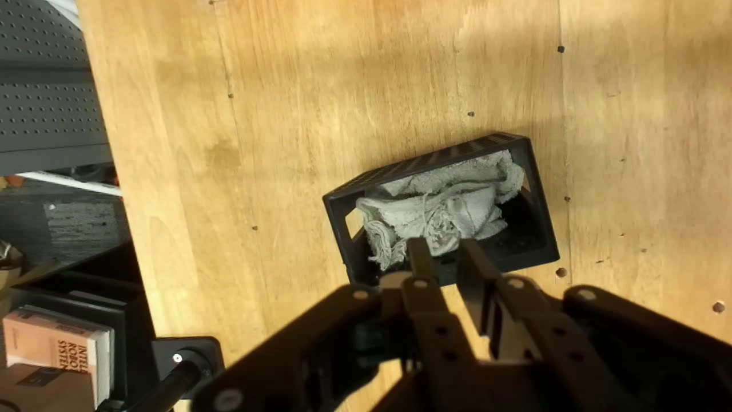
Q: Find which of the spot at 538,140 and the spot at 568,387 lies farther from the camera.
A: The spot at 538,140
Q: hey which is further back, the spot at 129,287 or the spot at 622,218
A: The spot at 129,287
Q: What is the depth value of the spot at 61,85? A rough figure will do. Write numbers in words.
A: One thousand ten millimetres
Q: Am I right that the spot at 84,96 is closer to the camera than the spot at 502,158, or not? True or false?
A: False
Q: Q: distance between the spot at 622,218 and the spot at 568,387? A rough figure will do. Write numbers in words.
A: Three hundred forty-eight millimetres
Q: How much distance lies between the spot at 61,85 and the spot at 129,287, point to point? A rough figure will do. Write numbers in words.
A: Five hundred twenty-five millimetres
